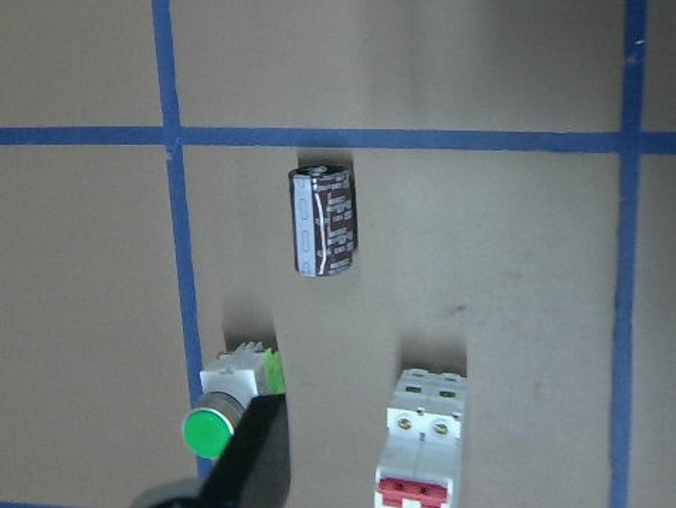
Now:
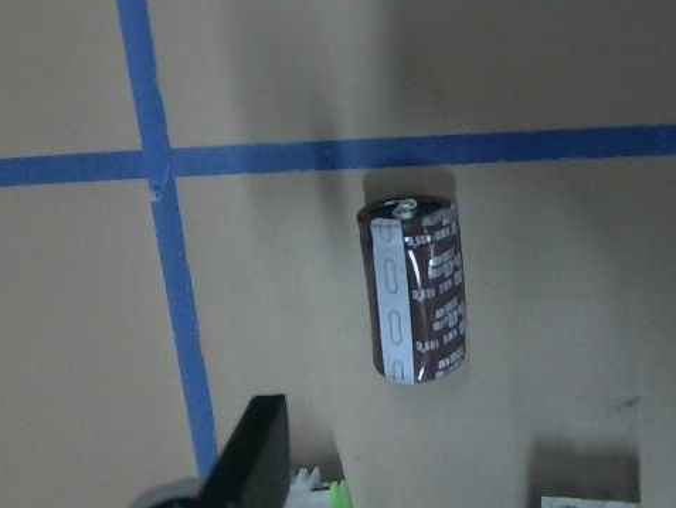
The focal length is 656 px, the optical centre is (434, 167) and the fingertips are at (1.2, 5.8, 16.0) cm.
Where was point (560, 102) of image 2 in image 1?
[417, 113]
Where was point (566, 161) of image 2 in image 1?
[420, 148]
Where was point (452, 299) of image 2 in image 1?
[342, 227]
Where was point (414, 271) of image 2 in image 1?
[318, 207]
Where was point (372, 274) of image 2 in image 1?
[293, 208]
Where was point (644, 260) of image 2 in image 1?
[468, 215]
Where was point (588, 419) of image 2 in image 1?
[434, 316]
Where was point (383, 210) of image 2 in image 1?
[304, 171]
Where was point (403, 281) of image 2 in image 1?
[310, 212]
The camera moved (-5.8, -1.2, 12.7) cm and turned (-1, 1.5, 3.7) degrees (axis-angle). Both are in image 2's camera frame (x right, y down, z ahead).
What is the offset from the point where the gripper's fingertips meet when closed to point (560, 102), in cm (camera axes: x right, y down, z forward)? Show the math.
Match in image 1: (417, 113)
Lens distortion: small
With the camera's turn undone = (417, 113) rotated by (1, -1.5, -3.7) degrees = (396, 103)
Shift in x = 396 - 560 = -164 px
Pixels from centre = 396 - 434 = -38 px
Depth = (focal length × move right - pixels from centre × move ahead) / shift = (656 × (-5.8) - (-38) × 12.7) / (-164) = (-3804.8 - (-482.6)) / (-164) = -3322.2 / (-164) = 20.3 cm
Right of the camera = (x - centre x) × depth / focal length = (560 - 434) × 20.3 / 656 = 3.9 cm
Down from the camera = (y - centre y) × depth / focal length = (102 - 167) × 20.3 / 656 = -2.0 cm
Offset = (right, down, depth) - fingertips = (3.9, -2.0, 20.3) - (1.2, 5.8, 16.0) = (2.7, -7.8, 4.3) cm
Between the fingers? no
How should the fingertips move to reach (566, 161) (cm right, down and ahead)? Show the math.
Match in image 1: (420, 148)
Lens distortion: small
With the camera's turn undone = (420, 148) rotated by (1, -1.5, -3.7) degrees = (401, 138)
Shift in x = 401 - 566 = -165 px
Pixels from centre = 401 - 434 = -33 px
Depth = (focal length × move right - pixels from centre × move ahead) / shift = (656 × (-5.8) - (-33) × 12.7) / (-165) = (-3804.8 - (-419.1)) / (-165) = -3385.7 / (-165) = 20.5 cm
Right of the camera = (x - centre x) × depth / focal length = (566 - 434) × 20.5 / 656 = 4.1 cm
Down from the camera = (y - centre y) × depth / focal length = (161 - 167) × 20.5 / 656 = -0.2 cm
Offset = (right, down, depth) - fingertips = (4.1, -0.2, 20.5) - (1.2, 5.8, 16.0) = (2.9, -6.0, 4.5) cm
Between the fingers? no
